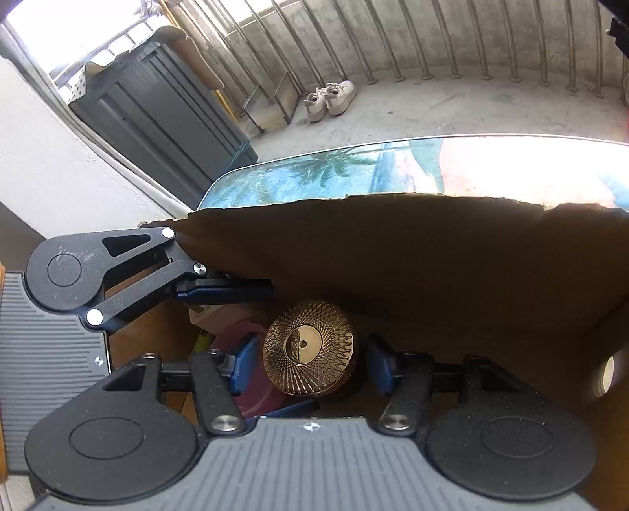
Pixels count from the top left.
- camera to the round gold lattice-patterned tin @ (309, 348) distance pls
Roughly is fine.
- 13 cm
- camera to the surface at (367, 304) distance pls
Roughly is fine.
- 18 cm
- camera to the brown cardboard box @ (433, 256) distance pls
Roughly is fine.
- 12 cm
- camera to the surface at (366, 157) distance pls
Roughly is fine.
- 29 cm
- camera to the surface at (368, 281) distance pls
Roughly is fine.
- 15 cm
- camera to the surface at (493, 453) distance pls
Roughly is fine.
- 4 cm
